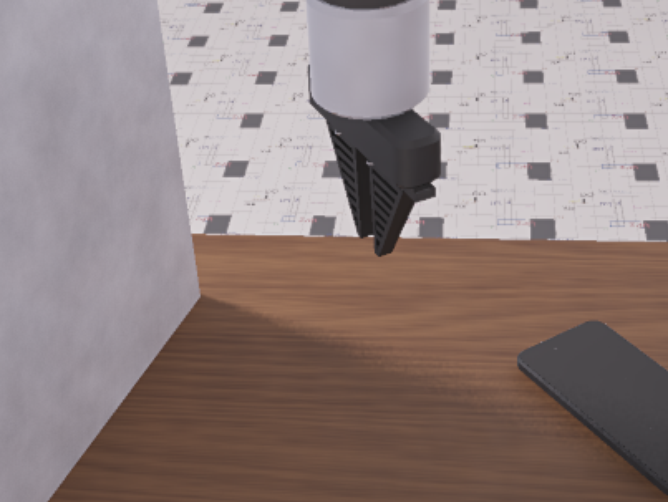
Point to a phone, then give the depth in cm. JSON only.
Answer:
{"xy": [640, 410], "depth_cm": 71.7}

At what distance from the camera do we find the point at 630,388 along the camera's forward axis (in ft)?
2.406

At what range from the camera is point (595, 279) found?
2.753ft

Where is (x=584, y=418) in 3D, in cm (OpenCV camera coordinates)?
(14.9, 10.0, 71.6)

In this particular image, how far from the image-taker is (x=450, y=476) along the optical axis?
691 millimetres

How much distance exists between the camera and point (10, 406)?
635 millimetres

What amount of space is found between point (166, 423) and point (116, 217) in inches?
5.26

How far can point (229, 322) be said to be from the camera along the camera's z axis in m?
0.820

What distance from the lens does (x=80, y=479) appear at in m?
0.702

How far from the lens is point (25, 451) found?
65.7cm

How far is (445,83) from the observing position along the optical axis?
8.248 ft

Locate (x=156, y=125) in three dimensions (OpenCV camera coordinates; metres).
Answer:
(-0.112, -0.079, 0.741)
